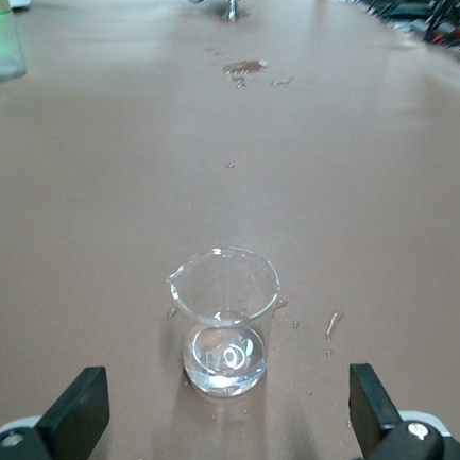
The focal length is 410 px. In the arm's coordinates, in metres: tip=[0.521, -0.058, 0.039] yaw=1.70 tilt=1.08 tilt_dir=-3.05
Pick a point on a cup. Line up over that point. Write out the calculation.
Cup: pixel (225, 290)
Going straight down, the gripper lands at: (228, 431)
Error right in the image ≈ -0.005 m
Error up in the image ≈ 0.091 m
Image right, in the arm's axes = (cos(yaw), sin(yaw)) = (cos(1.70), sin(1.70)) = (-0.129, 0.992)
Image up, in the arm's axes = (-sin(yaw), cos(yaw)) = (-0.992, -0.129)
Move = error right × image right + error up × image up = -0.005 × (-0.129, 0.992) + 0.091 × (-0.992, -0.129) = (-0.090, -0.017) m
Target = tip + move = (0.521, -0.058) + (-0.090, -0.017) = (0.431, -0.075) m
Length of the move = √((-0.090)² + (-0.017)²) = 0.092 m
Lined up to begin with (within 0.02 m)? 0.092 ≥ 0.02, so no
